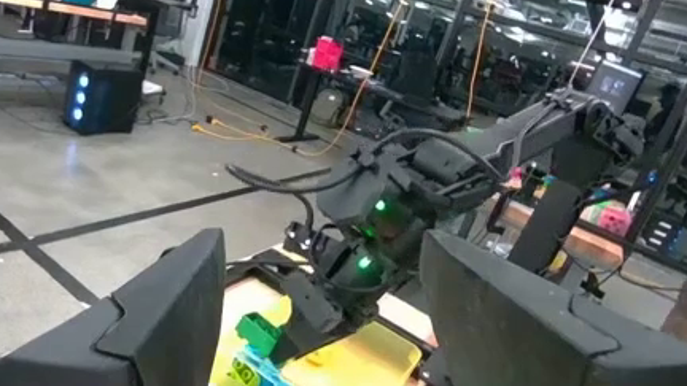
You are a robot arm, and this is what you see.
In the real scene, the spot at column 465, row 96 and the spot at column 35, row 7 are separated by 12.0 feet, point to point.
Along the camera's viewing axis, the spot at column 139, row 123 is 13.5 feet out.
A string stretched from the spot at column 519, row 304 to the spot at column 96, row 131 would measure 13.1 feet.
Between the spot at column 519, row 304 and the spot at column 35, row 7, the object deeper in the scene is the spot at column 35, row 7.
The z-distance from the camera to the spot at column 96, row 131 is 11.8 feet.
The estimated depth of the spot at column 465, row 96 from the camera is 16.3 feet.
The spot at column 115, row 266 lies at roughly 7.3 feet from the camera.
The spot at column 137, row 318 is at a depth of 0.2 feet.
